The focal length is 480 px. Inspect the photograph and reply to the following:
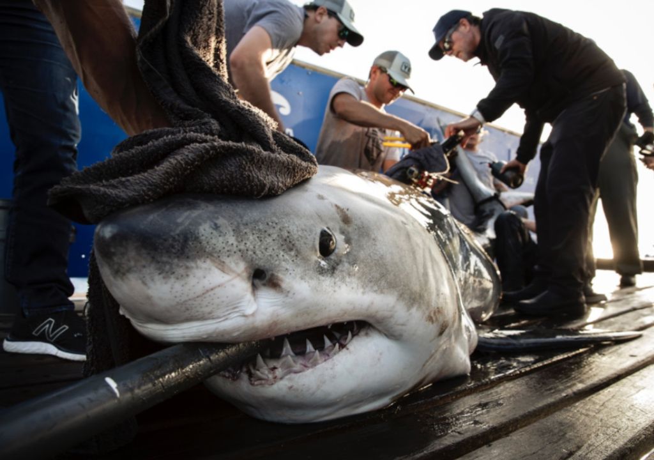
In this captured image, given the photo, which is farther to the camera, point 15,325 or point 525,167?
point 525,167

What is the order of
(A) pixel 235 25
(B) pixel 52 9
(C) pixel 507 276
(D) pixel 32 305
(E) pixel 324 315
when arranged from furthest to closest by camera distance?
(C) pixel 507 276 > (A) pixel 235 25 > (D) pixel 32 305 > (B) pixel 52 9 > (E) pixel 324 315

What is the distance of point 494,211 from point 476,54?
1.11 m

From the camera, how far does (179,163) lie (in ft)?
2.31

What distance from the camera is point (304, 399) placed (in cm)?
87

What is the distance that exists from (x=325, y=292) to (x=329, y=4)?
2534 millimetres

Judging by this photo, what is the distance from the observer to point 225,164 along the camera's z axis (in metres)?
0.75

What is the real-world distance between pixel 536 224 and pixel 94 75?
2645 mm

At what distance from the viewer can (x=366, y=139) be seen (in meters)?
3.45

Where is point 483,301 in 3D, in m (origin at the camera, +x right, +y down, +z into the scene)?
(0.67, 0.31, 2.07)

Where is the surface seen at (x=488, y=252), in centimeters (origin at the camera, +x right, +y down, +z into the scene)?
(110, 15, 327)

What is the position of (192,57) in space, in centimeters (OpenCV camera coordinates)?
(-30, -38, 106)

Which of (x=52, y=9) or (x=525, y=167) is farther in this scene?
(x=525, y=167)

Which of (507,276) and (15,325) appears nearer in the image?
(15,325)

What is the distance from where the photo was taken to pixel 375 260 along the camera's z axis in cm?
87

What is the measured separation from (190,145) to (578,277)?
2.56 metres

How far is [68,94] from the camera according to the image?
5.35ft

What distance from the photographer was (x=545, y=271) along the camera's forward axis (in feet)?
9.30

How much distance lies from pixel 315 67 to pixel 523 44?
90.8 inches

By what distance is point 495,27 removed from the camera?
10.0ft

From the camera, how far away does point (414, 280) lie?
0.96 m

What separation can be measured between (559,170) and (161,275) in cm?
270

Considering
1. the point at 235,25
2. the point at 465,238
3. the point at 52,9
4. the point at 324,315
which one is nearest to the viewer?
the point at 324,315
